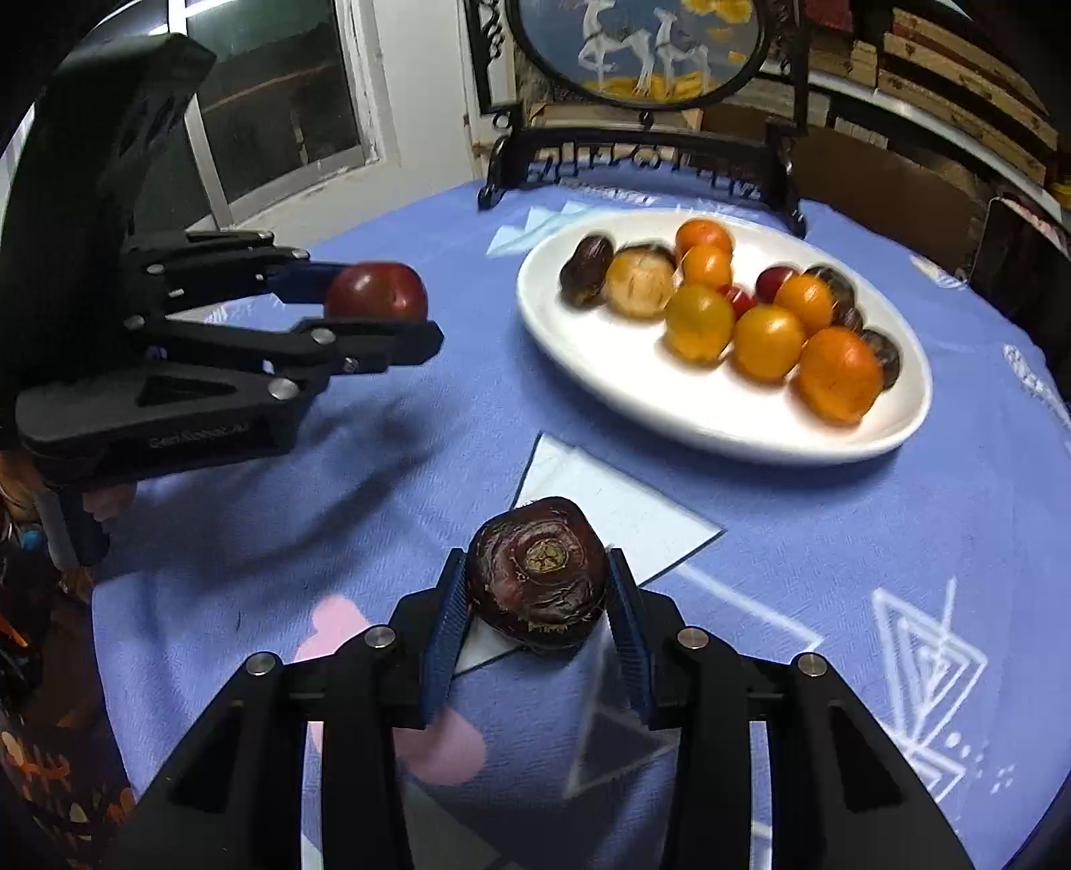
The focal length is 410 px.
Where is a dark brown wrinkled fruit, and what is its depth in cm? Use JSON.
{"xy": [537, 560], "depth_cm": 10.8}
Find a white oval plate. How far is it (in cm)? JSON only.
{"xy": [619, 357], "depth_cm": 20.7}
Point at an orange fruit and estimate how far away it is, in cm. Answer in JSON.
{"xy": [838, 382], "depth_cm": 14.8}
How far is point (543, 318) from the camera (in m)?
0.196
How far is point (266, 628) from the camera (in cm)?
13.1
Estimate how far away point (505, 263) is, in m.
0.307
